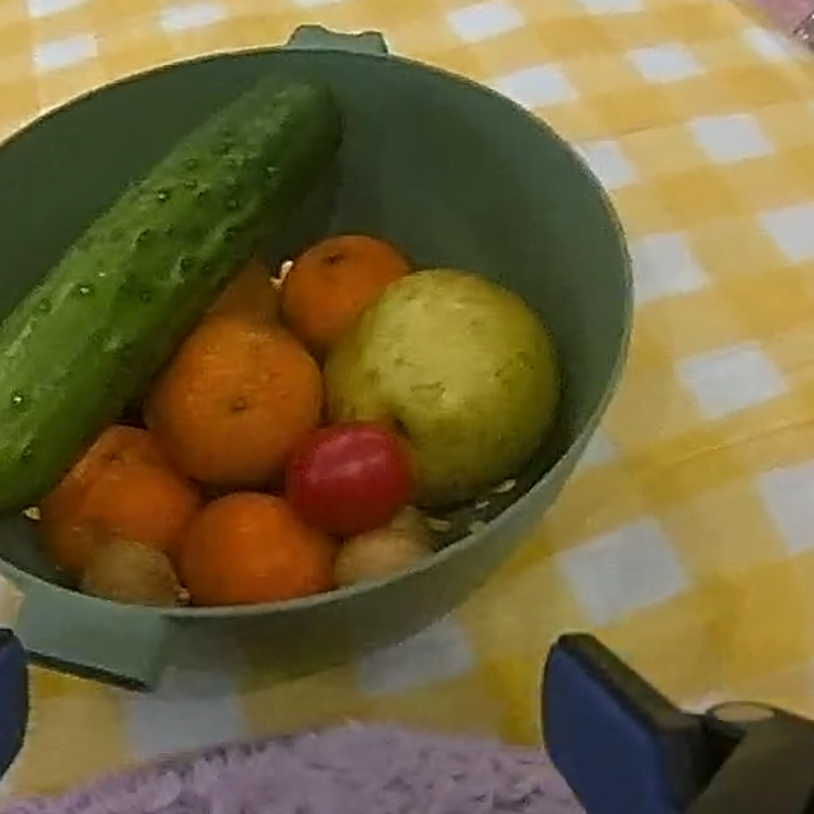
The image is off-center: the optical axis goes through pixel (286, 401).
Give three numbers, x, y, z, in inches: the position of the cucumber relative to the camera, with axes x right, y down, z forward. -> -1.5, -0.8, 10.4
